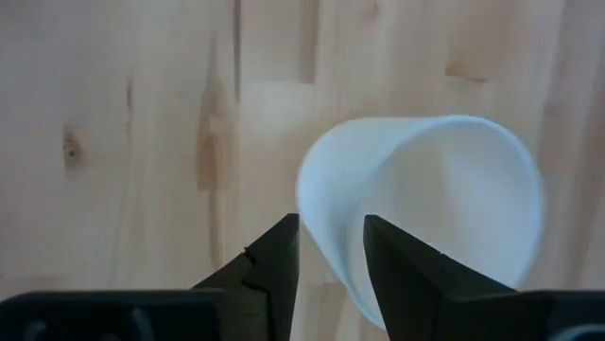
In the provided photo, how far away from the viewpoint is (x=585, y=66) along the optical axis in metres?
0.267

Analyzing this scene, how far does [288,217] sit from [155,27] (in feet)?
0.491

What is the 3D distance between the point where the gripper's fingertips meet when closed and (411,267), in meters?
0.043

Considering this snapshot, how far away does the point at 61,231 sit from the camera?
7.25 inches

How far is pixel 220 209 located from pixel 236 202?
0.012 metres

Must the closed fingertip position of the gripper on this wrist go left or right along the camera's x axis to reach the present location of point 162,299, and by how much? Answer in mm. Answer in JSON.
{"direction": "left", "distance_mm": 27}

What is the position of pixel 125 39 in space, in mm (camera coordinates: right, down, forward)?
(-104, -78, 175)

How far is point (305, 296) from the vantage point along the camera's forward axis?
23.5cm

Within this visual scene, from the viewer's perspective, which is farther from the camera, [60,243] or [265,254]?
[60,243]

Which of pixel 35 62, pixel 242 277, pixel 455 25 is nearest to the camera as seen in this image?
pixel 242 277

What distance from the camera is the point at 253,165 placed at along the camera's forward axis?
207mm

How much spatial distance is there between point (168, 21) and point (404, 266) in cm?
18.7

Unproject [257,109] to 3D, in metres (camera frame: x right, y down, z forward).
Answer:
(-0.031, -0.043, 0.201)

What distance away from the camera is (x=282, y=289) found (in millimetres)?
71

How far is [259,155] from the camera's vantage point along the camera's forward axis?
0.679 feet

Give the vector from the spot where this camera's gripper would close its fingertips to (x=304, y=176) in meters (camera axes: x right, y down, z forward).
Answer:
(-0.010, -0.018, 0.094)

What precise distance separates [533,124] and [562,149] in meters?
0.044

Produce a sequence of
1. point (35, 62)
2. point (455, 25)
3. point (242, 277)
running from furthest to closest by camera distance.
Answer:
point (455, 25)
point (35, 62)
point (242, 277)

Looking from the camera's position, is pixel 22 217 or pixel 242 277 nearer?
pixel 242 277

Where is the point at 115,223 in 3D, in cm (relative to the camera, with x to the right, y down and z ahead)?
(-11.9, 3.1, 19.1)

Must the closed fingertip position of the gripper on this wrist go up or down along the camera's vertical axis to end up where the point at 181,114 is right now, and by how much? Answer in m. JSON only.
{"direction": "up", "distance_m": 0.057}

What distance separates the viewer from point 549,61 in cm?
25.6

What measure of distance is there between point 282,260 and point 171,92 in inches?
6.07

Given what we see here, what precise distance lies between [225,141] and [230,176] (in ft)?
0.077

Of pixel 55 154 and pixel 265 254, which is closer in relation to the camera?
pixel 265 254

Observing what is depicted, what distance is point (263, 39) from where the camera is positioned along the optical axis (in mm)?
194

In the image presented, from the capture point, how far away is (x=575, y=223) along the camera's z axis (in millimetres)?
298
